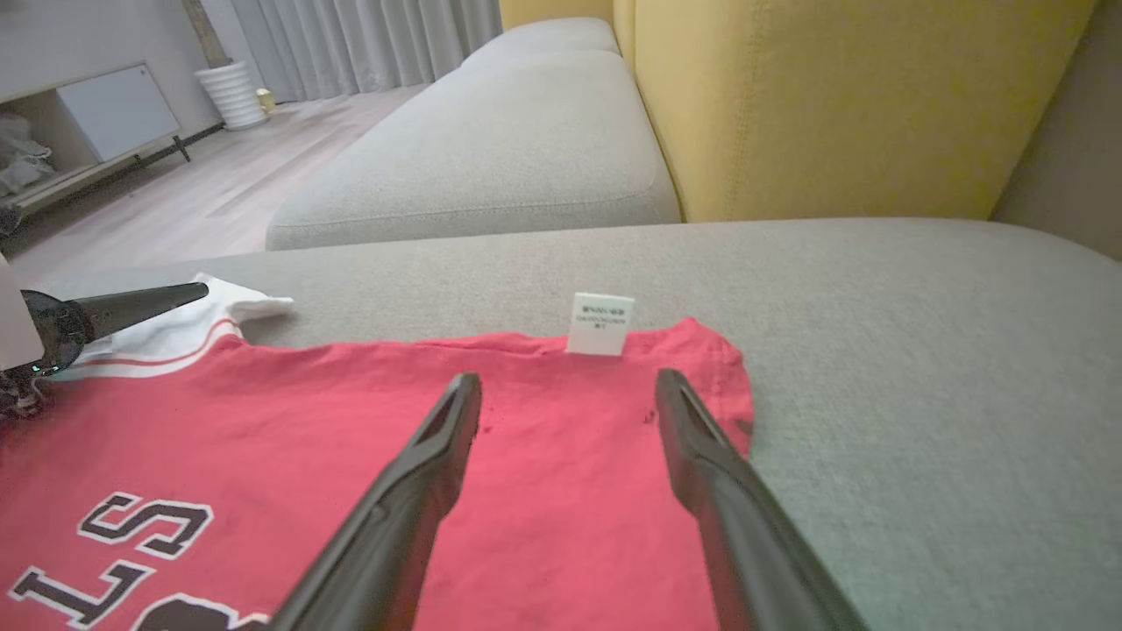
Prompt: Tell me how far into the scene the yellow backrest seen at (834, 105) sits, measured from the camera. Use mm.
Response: ~376 millimetres

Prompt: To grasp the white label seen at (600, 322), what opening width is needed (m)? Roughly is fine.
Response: ~0.03 metres

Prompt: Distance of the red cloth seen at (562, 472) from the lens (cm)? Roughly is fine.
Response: ~18 centimetres

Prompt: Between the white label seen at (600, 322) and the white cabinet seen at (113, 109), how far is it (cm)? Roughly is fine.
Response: ~290 centimetres

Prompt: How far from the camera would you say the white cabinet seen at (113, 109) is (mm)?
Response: ~1874 millimetres

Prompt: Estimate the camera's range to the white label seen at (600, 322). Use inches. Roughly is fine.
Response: ~7 inches

